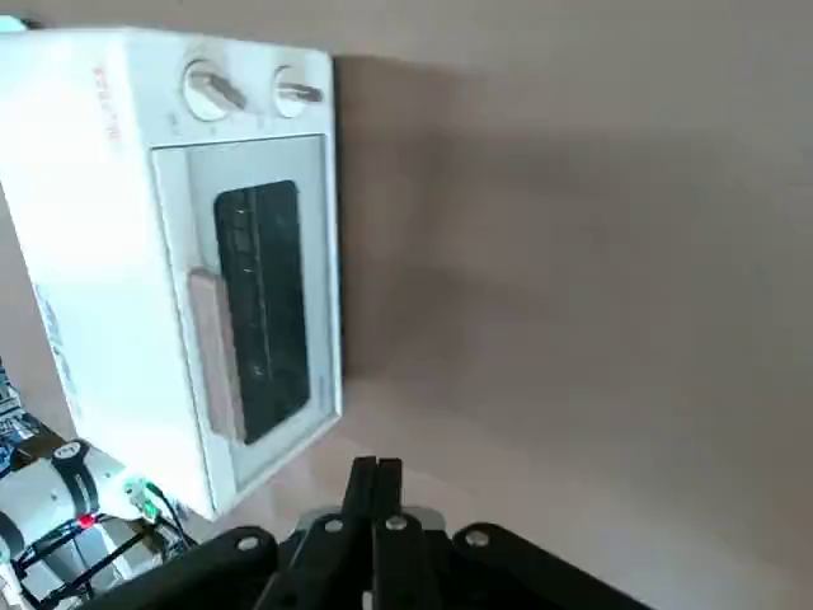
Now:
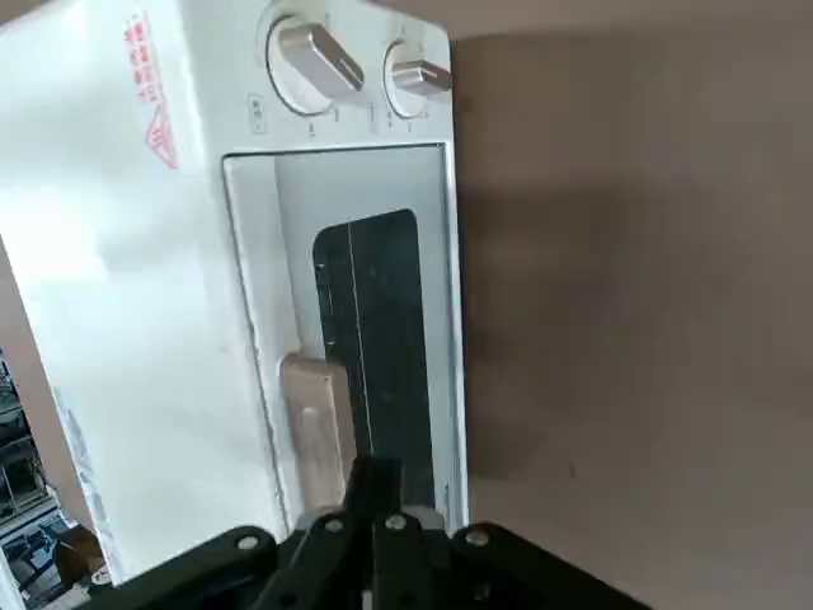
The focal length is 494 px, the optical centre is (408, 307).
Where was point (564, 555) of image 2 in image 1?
[406, 434]
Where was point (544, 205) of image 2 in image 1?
[395, 183]
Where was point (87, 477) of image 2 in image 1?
[58, 349]
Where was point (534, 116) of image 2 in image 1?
[389, 119]
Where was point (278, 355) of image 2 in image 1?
[185, 269]
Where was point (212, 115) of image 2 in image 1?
[145, 124]
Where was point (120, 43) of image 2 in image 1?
[89, 74]
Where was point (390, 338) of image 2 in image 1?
[274, 267]
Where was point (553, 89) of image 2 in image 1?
[401, 102]
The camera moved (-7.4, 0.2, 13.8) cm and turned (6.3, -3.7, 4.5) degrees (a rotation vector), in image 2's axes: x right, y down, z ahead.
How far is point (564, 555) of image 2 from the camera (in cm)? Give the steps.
Match in image 1: (406, 434)
Lens distortion: small
Without the rotation = (406, 434) rotated by (-6.3, 3.7, -4.5) degrees = (451, 493)
Disparity in x = 451 - 564 = -113 px
Pixels from centre = 451 - 408 = 43 px
Depth = (focal length * move right - pixels from centre * move ahead) / disparity = (494 * (-7.4) - 43 * 13.8) / (-113) = (-3655.6 - 593.4) / (-113) = -4249 / (-113) = 37.6 cm
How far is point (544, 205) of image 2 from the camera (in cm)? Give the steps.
Match in image 1: (395, 183)
Lens distortion: small
Without the rotation = (395, 183) rotated by (-6.3, 3.7, -4.5) degrees = (419, 240)
Disparity in x = 419 - 544 = -125 px
Pixels from centre = 419 - 408 = 11 px
Depth = (focal length * move right - pixels from centre * move ahead) / disparity = (494 * (-7.4) - 11 * 13.8) / (-125) = (-3655.6 - 151.8) / (-125) = -3807.4 / (-125) = 30.5 cm
